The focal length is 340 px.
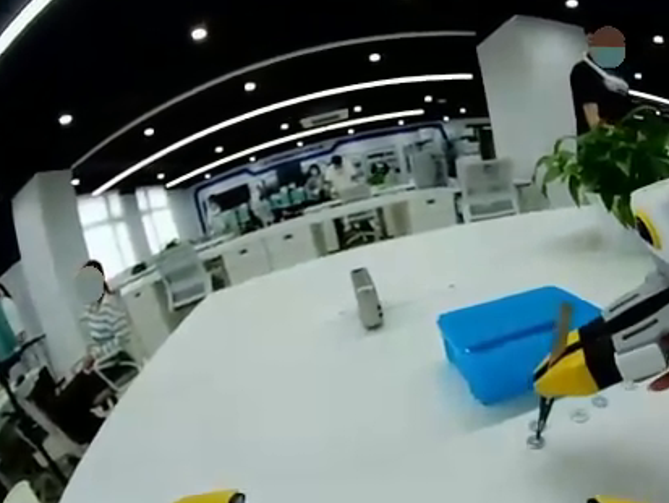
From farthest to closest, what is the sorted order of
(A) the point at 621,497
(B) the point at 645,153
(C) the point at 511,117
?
(C) the point at 511,117 > (B) the point at 645,153 > (A) the point at 621,497

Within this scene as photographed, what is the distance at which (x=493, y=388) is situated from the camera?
0.269m

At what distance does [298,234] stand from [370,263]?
1.919 meters

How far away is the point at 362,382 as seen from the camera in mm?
380

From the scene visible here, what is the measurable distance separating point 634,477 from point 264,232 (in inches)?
109.01

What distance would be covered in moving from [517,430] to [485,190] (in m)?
2.903

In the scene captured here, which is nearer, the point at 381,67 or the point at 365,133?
the point at 381,67

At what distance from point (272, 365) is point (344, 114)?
5.400 m

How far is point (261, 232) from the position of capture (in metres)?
2.767

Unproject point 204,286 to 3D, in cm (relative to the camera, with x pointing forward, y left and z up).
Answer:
(284.2, 114.0, -24.4)

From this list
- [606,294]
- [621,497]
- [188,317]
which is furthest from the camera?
[188,317]

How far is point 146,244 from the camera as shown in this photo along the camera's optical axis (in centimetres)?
555.0

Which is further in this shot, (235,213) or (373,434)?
(235,213)

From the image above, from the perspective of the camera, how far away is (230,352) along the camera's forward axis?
0.588 meters

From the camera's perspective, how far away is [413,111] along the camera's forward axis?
5.212m

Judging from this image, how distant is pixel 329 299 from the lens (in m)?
0.711

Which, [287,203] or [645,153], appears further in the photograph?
[287,203]

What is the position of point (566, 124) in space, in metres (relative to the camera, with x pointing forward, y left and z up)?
(2.381, -1.890, 1.264)

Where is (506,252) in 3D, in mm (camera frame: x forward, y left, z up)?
(722, -391, 10)

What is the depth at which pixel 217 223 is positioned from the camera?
566.1 centimetres

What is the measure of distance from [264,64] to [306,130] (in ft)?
6.772

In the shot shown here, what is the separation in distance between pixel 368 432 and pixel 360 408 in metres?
0.041

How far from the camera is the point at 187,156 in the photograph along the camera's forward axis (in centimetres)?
563.7
